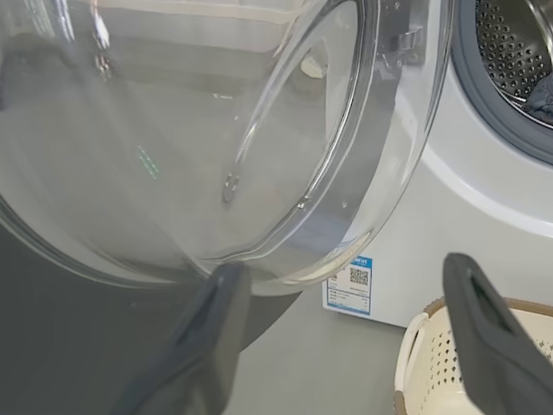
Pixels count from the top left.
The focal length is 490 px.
[INFO] pixel [471, 151] camera depth: 49.8cm
[INFO] pixel [345, 403] to pixel [471, 151] straight line: 34.3cm
[INFO] camera range to pixel [489, 113]: 46.8cm
[INFO] d(pixel [454, 187], pixel [22, 234]): 42.9cm
[INFO] pixel [454, 187] distance from lens: 51.4cm
